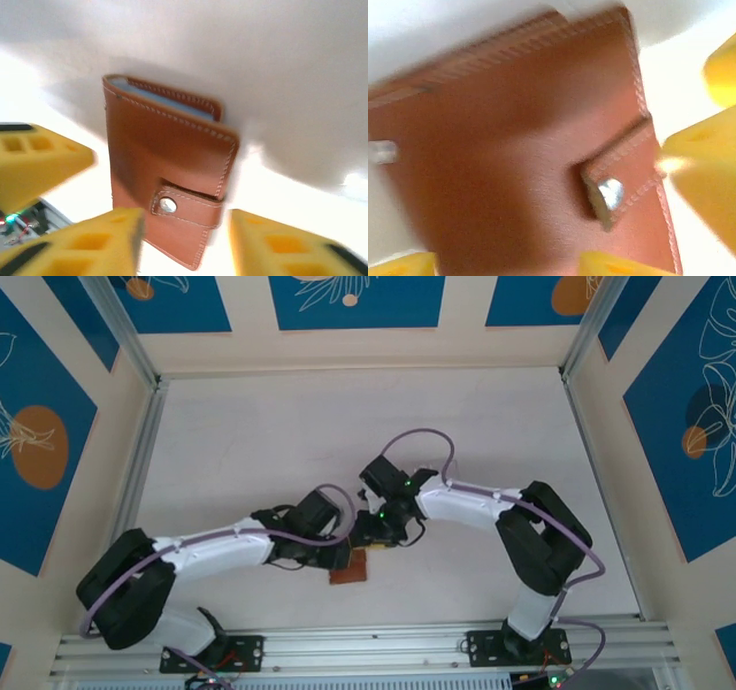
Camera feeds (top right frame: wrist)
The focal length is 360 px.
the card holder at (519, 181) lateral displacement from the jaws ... 0.004 m right
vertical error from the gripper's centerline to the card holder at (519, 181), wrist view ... 0.011 m up
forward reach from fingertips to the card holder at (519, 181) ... 0.025 m
